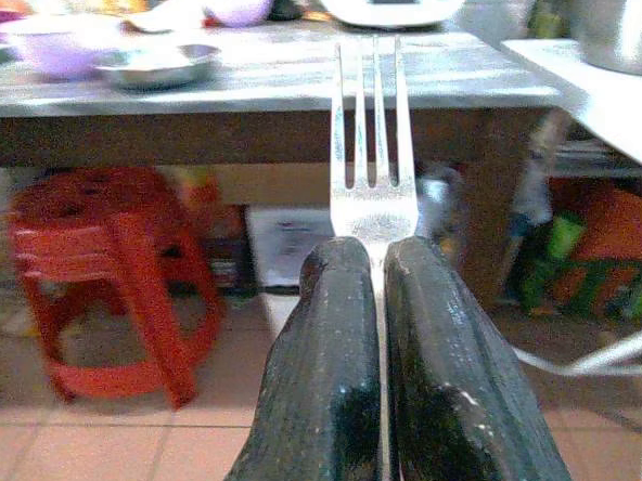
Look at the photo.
<question>Of the spot at pixel x=266, y=258 and the spot at pixel x=630, y=72, which sits deeper in the scene?</question>
<answer>the spot at pixel x=266, y=258</answer>
<question>How much further from the lens than the spot at pixel x=132, y=78 is the spot at pixel x=167, y=359? (in centimeters)</question>
<answer>41.6 centimeters</answer>
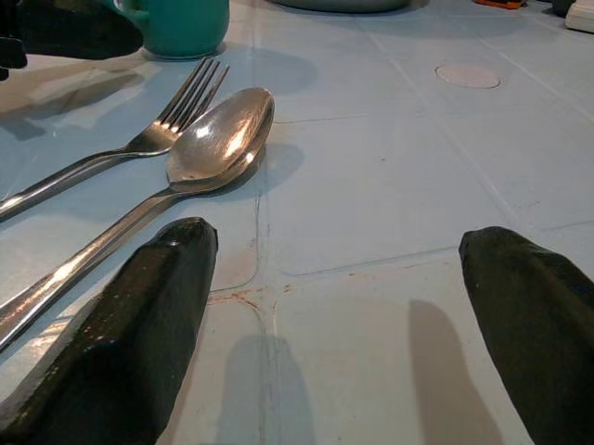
<question>Of the spot at pixel x=223, y=51 and the spot at pixel x=222, y=394, which sits deeper in the scene?</question>
<answer>the spot at pixel x=223, y=51</answer>
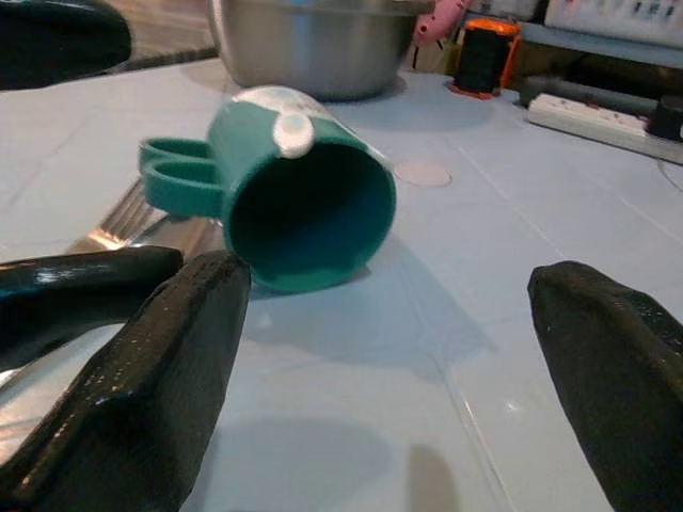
<question>Of the spot at pixel x=432, y=403 and the spot at pixel x=493, y=250, which sits deeper in the scene?</question>
<answer>the spot at pixel x=493, y=250</answer>
